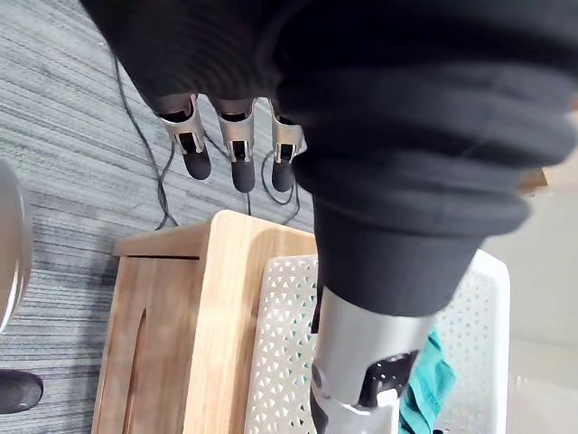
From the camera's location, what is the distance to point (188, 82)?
0.084 m

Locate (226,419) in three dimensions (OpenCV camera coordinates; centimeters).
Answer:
(-6.4, 17.8, 25.1)

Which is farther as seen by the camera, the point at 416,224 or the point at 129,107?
the point at 129,107

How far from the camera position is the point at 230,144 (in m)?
0.164

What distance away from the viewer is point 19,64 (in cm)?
45.9

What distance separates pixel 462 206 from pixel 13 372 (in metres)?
0.663

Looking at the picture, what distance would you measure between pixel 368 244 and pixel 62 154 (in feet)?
2.043

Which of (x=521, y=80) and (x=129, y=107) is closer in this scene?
(x=521, y=80)

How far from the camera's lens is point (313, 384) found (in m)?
0.101

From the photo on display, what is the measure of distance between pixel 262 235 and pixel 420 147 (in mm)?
234

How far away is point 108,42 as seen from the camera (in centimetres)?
7.1

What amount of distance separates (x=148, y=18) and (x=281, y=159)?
0.096m

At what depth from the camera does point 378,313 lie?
73 millimetres

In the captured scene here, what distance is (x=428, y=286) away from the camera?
0.071 meters

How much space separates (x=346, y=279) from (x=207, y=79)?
0.071 metres

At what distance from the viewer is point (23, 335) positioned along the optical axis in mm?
446

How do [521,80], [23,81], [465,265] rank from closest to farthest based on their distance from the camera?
1. [521,80]
2. [465,265]
3. [23,81]

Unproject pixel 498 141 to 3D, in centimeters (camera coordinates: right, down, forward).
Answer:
(4.0, -1.6, 5.3)

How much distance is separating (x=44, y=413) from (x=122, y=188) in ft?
1.356

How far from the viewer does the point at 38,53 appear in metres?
0.477

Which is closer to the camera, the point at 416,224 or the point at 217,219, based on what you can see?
the point at 416,224

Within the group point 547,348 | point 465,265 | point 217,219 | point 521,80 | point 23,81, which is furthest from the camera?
point 547,348

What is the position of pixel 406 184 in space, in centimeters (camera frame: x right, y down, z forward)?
(2.4, -0.9, 5.9)
